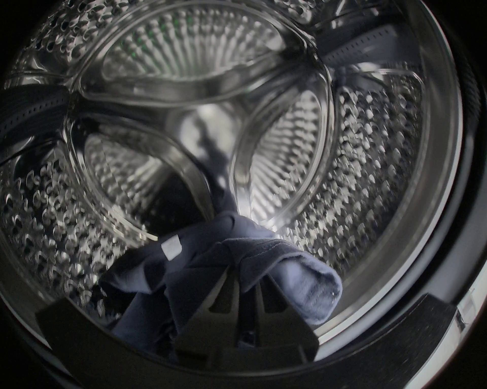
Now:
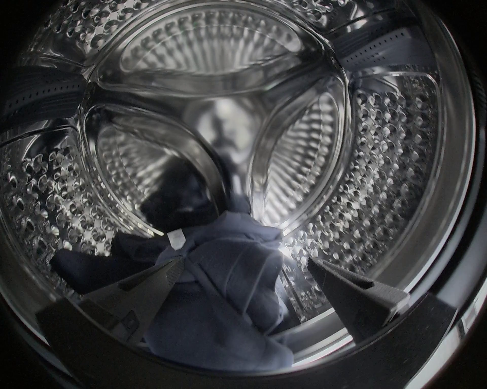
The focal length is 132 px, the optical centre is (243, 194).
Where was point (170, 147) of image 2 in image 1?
[154, 154]
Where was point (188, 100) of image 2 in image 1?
[170, 109]
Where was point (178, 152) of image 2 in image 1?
[162, 159]
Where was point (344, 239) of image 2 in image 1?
[327, 236]
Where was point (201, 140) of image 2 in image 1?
[182, 148]
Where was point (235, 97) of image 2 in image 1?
[216, 102]
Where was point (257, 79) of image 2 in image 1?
[239, 81]
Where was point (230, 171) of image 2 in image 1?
[214, 173]
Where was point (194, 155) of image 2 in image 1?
[177, 161]
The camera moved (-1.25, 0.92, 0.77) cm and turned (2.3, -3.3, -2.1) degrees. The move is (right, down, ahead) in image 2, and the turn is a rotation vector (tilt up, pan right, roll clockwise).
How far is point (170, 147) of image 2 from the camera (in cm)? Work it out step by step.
Same point in image 1: (154, 154)
Lens distortion: too large to triangulate
Estimated depth: about 16.0 cm
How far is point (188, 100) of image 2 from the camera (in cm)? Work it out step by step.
Same point in image 1: (170, 109)
Lens distortion: too large to triangulate
Estimated depth: about 13.5 cm
